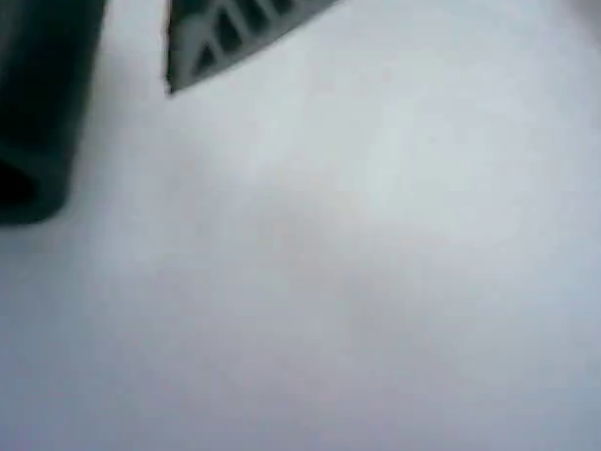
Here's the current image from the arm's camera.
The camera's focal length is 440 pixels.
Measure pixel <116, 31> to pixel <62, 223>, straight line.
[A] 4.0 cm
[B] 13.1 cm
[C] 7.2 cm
[C] 7.2 cm
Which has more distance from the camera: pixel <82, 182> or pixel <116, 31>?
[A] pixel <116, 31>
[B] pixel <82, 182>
[B] pixel <82, 182>
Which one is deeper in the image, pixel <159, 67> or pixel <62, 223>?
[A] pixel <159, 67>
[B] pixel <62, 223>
[B] pixel <62, 223>
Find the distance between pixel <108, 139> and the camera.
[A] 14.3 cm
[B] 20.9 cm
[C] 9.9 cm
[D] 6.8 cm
[A] 14.3 cm
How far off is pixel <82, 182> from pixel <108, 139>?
2.0 cm
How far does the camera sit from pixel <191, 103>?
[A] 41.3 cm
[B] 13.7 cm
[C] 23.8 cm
[B] 13.7 cm
